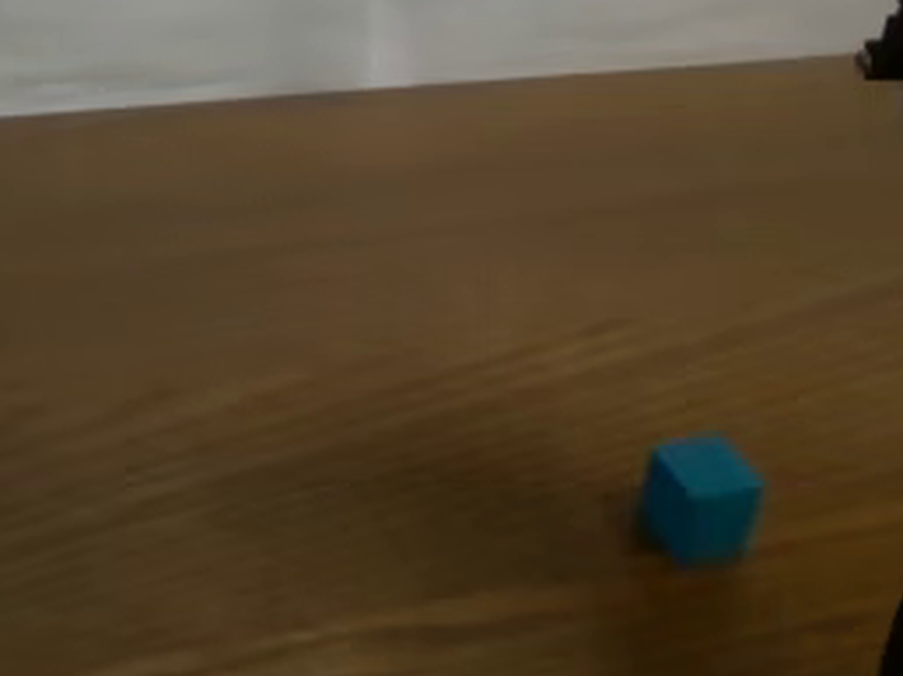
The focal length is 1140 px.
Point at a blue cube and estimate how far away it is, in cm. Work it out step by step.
Position in the image: (705, 485)
Edges: (701, 436), (701, 562)
Size in pixels = 562 - 436 = 126 px
Real size ≈ 4.0 cm
Distance from the camera = focal length · real size / size in pixels = 1140 · 4.0 / 126 = 36.2 cm
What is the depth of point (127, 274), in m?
0.492
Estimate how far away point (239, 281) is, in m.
0.491
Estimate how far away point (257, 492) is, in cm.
37.7
